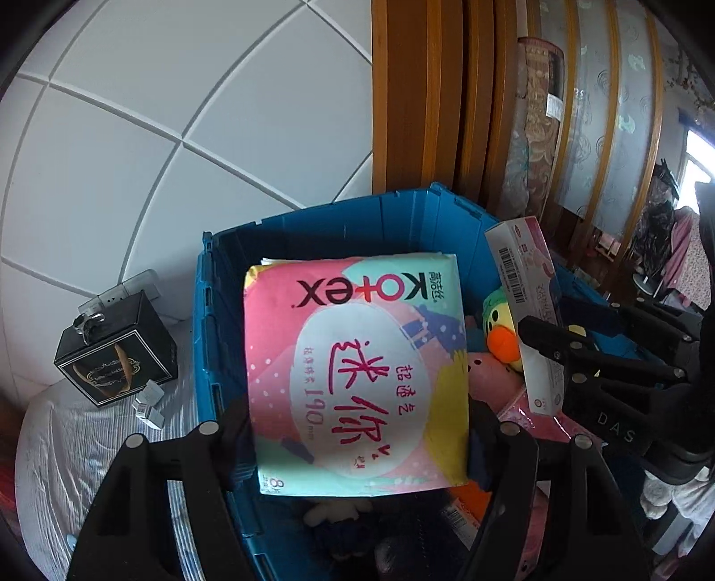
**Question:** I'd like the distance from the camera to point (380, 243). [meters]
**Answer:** 0.407

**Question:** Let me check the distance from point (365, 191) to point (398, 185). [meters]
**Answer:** 0.104

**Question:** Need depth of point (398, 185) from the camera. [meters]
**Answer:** 0.500

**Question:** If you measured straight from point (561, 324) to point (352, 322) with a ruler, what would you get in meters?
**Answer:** 0.149

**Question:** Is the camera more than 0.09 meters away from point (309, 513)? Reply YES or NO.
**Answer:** YES

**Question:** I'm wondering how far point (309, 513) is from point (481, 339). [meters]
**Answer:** 0.247

